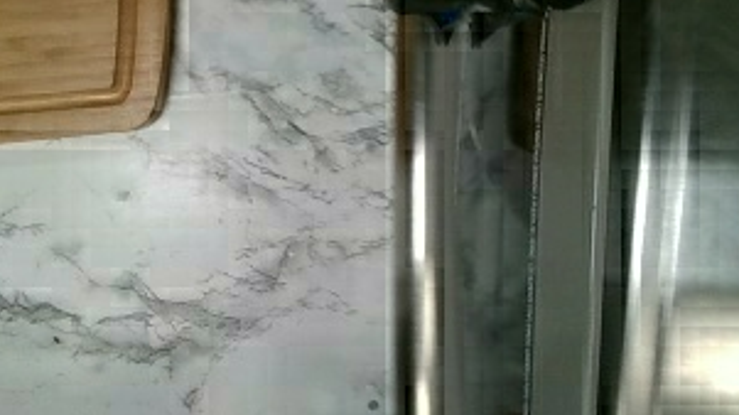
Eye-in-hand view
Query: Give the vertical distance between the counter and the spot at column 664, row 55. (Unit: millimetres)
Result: Around 204 millimeters.
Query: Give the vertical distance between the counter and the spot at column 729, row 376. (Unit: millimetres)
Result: Around 197 millimeters.
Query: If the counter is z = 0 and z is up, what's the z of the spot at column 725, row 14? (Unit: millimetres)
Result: Around 207 millimeters.
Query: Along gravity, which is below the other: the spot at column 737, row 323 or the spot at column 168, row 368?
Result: The spot at column 168, row 368.
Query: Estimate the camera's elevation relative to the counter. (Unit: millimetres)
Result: Around 424 millimeters.
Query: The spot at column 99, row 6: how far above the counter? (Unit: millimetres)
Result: Around 19 millimeters.
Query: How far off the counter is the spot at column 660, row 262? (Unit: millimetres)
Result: Around 198 millimeters.
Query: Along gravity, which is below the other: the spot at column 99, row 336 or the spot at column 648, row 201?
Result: The spot at column 99, row 336.
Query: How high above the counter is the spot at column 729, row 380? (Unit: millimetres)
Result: Around 196 millimeters.
